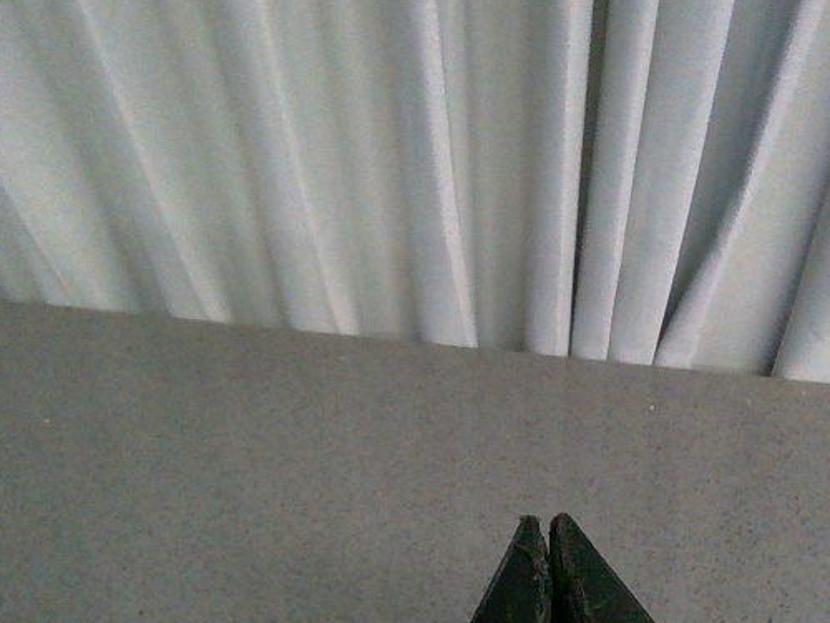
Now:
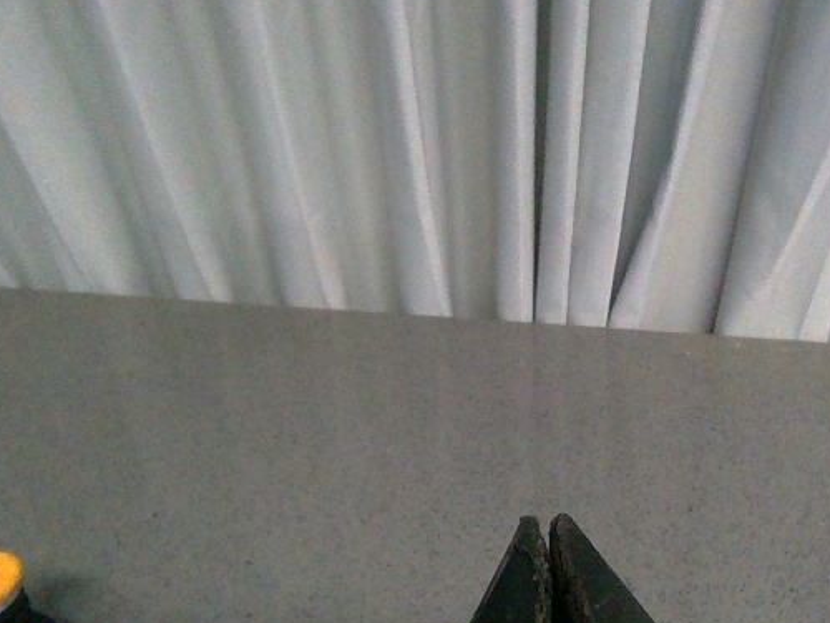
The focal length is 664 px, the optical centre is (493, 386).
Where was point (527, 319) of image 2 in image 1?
[562, 353]
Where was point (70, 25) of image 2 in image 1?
[41, 10]
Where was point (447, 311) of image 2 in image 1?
[472, 341]
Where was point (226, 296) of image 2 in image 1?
[224, 316]
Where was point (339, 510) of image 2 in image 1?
[358, 612]
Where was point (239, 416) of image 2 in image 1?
[239, 475]
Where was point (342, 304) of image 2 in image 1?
[354, 330]
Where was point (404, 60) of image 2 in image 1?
[432, 62]
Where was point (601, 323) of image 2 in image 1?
[647, 360]
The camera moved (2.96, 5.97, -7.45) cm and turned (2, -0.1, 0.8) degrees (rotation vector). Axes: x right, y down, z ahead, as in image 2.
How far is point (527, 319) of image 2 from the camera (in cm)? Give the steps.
Match in image 1: (562, 353)
Lens distortion: small
Corrected for the turn = (562, 353) rotated by (-2, 0.1, -0.8) degrees = (563, 375)
Shift in y = 375 - 319 = 56 px
Pixels from centre = 375 - 386 = -11 px
Depth = (focal length * move down - pixels from centre * move ahead) / shift = (664 * 5.97 - (-11) * (-7.45)) / 56 = (3964.08 - 81.95) / 56 = 3882.13 / 56 = 69.3 cm
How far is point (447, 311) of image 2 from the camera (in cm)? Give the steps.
Match in image 1: (472, 341)
Lens distortion: small
Corrected for the turn = (472, 341) rotated by (-2, 0.1, -0.8) degrees = (473, 365)
Shift in y = 365 - 311 = 54 px
Pixels from centre = 365 - 386 = -21 px
Depth = (focal length * move down - pixels from centre * move ahead) / shift = (664 * 5.97 - (-21) * (-7.45)) / 54 = (3964.08 - 156.45) / 54 = 3807.63 / 54 = 70.5 cm
